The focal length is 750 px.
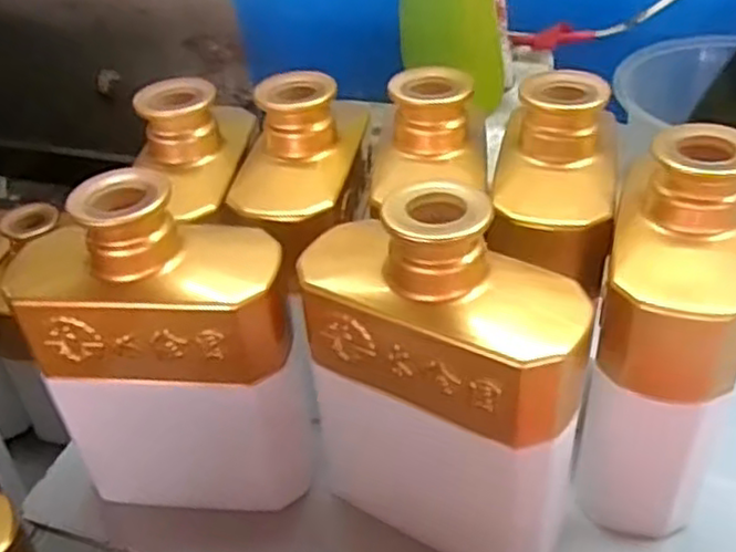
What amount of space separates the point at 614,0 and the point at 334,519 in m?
0.476

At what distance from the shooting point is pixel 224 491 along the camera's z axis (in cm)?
35.9

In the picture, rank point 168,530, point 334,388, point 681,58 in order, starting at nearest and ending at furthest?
point 334,388, point 168,530, point 681,58

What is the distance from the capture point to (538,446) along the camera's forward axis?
0.278m

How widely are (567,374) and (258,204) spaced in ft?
0.504

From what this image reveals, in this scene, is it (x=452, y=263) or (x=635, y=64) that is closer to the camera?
(x=452, y=263)

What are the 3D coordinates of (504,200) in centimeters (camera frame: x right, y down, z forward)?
(5.7, -3.2, 32.1)

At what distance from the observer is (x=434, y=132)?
34.8cm

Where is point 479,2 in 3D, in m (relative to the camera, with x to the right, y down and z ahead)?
(0.063, -0.154, 0.429)

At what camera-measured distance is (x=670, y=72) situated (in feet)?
1.705

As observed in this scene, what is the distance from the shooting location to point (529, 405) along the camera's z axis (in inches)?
10.33

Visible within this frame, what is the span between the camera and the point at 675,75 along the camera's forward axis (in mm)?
520

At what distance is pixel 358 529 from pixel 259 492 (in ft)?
0.164

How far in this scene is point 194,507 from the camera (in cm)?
36.4

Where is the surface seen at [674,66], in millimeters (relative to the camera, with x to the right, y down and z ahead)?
(208, -142, 519)

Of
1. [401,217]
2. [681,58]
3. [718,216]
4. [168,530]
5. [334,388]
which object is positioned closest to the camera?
[401,217]

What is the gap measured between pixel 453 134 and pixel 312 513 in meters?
0.194

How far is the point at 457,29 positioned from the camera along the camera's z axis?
0.438 meters

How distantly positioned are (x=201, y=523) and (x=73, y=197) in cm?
18.6

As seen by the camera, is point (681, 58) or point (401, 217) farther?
point (681, 58)

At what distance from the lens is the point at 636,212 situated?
301 millimetres

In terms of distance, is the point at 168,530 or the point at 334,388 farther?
the point at 168,530
